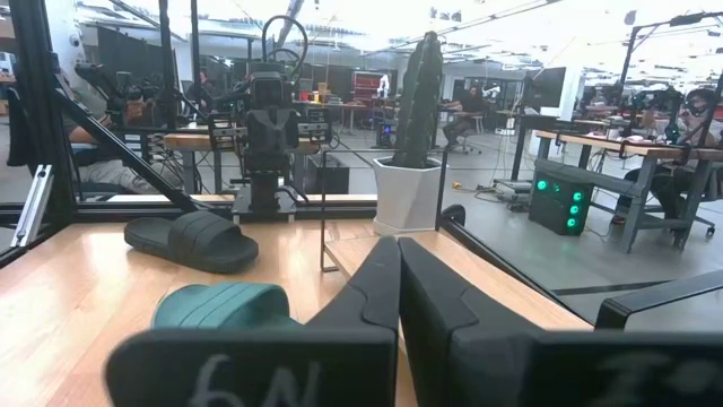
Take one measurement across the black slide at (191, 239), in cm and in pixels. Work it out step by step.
True size ≈ 8.7 cm
Opposite edges: (184, 265), (199, 211)
Size in pixels = √((199 − 184)² + (265 − 211)²) = 56 px
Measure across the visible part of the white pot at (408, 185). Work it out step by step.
True size ≈ 11.1 cm
Opposite edges: (377, 196), (437, 196)
Size in pixels = 437 − 377 = 60 px
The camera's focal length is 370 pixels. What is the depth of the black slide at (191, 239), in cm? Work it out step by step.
Depth = focal length × true size ÷ size in pixels = 370 × 8.7 ÷ 56 = 57.5 cm
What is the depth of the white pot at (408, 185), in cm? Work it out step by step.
Depth = focal length × true size ÷ size in pixels = 370 × 11.1 ÷ 60 = 68.5 cm
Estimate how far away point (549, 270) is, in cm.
268.5
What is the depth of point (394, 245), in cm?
10.1
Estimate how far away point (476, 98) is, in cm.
493.9
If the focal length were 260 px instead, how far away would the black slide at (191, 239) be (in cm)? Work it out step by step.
Depth = focal length × true size ÷ size in pixels = 260 × 8.7 ÷ 56 = 40.4 cm
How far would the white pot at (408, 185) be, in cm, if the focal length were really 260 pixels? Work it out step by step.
Depth = focal length × true size ÷ size in pixels = 260 × 11.1 ÷ 60 = 48.1 cm
